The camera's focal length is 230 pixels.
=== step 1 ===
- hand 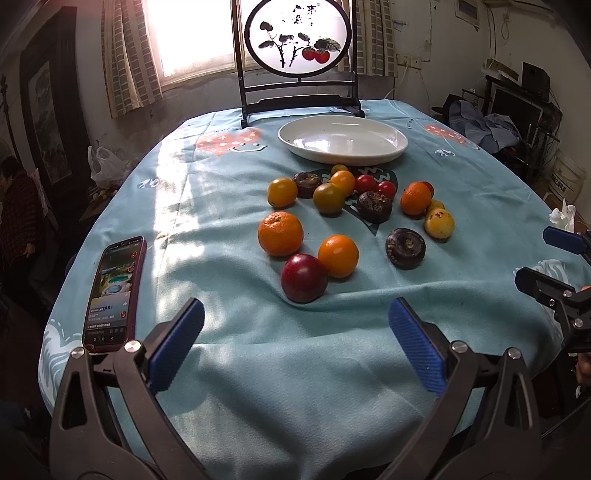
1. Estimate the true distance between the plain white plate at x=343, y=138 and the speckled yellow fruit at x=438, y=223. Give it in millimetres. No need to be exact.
~307 millimetres
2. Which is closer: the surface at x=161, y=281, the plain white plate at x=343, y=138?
The surface at x=161, y=281
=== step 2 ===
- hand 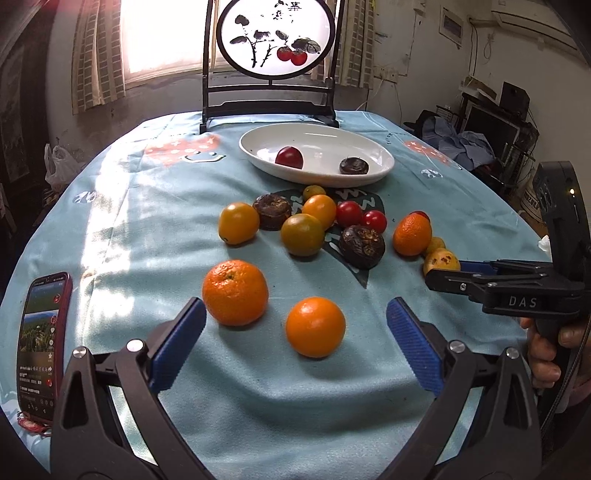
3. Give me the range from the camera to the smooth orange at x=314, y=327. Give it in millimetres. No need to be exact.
~124 millimetres
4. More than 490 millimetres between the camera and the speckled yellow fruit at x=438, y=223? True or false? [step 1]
False
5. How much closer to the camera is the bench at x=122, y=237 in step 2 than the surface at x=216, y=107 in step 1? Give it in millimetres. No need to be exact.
904 millimetres
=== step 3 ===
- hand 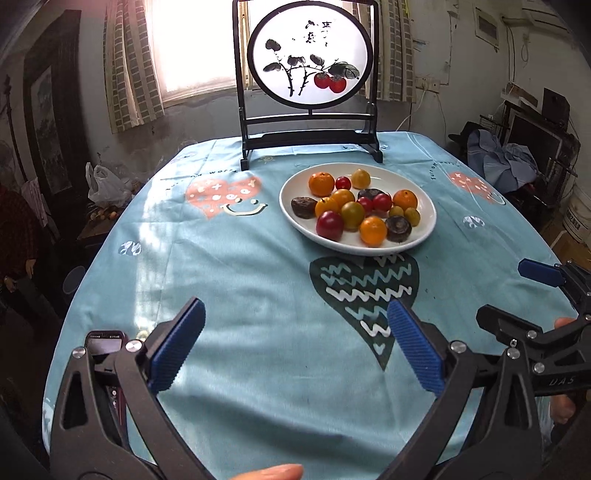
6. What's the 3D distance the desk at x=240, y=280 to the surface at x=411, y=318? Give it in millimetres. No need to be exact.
~221 millimetres
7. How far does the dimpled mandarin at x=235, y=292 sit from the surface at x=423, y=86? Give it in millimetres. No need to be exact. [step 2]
~1715 millimetres
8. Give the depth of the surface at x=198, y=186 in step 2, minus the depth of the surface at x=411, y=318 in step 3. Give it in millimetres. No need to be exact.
189 millimetres
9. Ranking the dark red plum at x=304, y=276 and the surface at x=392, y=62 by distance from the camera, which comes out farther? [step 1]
The surface at x=392, y=62
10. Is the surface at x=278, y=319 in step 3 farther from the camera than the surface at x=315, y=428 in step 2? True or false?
True
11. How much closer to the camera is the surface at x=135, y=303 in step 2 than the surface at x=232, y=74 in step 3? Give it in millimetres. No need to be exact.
783 millimetres
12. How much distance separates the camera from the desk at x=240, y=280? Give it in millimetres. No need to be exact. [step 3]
~273 millimetres
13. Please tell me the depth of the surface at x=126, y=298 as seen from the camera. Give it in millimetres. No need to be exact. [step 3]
~241 millimetres
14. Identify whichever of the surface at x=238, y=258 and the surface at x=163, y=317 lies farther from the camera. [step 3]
The surface at x=238, y=258
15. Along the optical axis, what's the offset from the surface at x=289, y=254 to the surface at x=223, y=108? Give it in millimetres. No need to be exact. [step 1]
~884 millimetres
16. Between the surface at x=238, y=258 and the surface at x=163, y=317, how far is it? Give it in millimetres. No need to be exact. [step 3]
~129 millimetres
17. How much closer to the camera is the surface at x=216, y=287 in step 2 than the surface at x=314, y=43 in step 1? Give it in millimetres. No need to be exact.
346 millimetres
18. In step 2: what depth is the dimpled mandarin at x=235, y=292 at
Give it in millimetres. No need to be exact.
~133 millimetres
